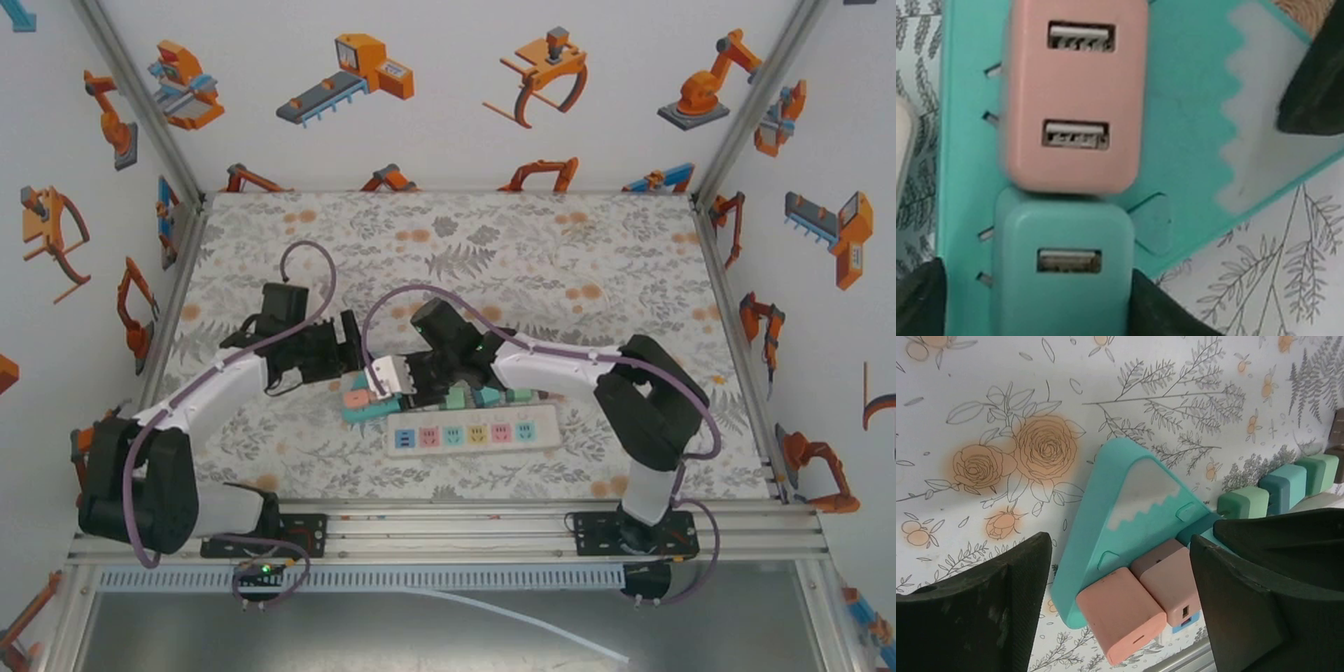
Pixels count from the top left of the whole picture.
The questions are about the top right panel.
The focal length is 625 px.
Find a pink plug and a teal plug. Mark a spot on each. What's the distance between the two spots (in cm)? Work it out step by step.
Pink plug: at (1073, 84), depth ≈ 11.5 cm
Teal plug: at (1065, 298), depth ≈ 12.2 cm
Gap across the image ≈ 4.0 cm
Depth gap = 12.2 − 11.5 = 0.7 cm
Straight-line distance = √(gap across the image² + depth gap²) = √(4.0² + 0.7²) = 4.1 cm
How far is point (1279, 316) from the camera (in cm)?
23.1
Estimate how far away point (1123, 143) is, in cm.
11.7
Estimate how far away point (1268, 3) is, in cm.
16.4
